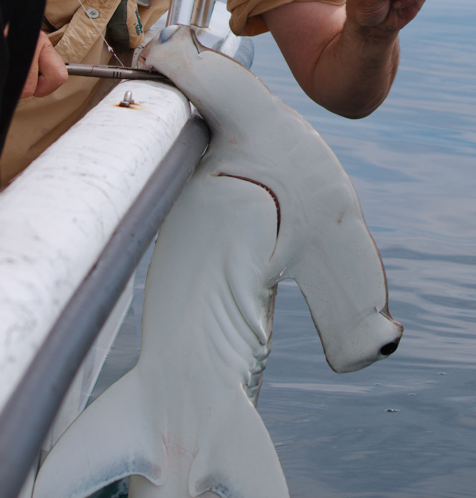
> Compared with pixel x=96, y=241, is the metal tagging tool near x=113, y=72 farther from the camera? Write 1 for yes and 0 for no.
1
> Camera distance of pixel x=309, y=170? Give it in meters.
1.235
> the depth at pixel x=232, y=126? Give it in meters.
1.251
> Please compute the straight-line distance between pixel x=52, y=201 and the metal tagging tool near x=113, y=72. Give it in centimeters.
48.6
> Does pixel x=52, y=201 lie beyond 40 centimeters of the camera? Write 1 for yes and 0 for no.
1
